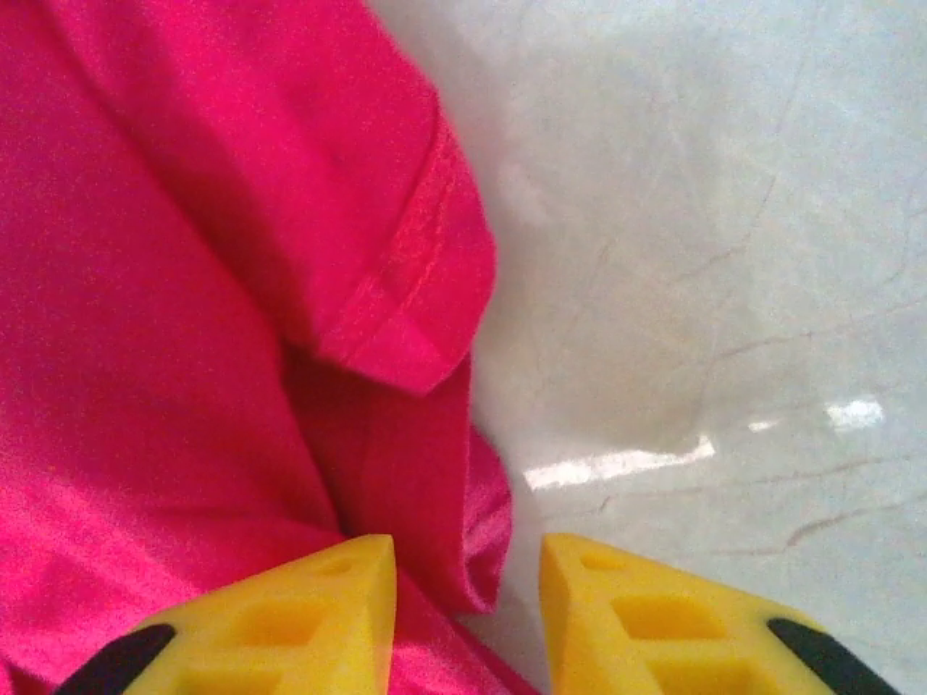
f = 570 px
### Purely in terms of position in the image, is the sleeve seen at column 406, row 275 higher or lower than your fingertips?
Higher

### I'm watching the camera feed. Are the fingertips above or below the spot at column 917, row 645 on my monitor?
Above

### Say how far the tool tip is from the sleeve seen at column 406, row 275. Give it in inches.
Approx. 1.9 inches

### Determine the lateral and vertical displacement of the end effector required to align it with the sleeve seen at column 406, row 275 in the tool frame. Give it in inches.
0.4 inches to the left, 1.7 inches up

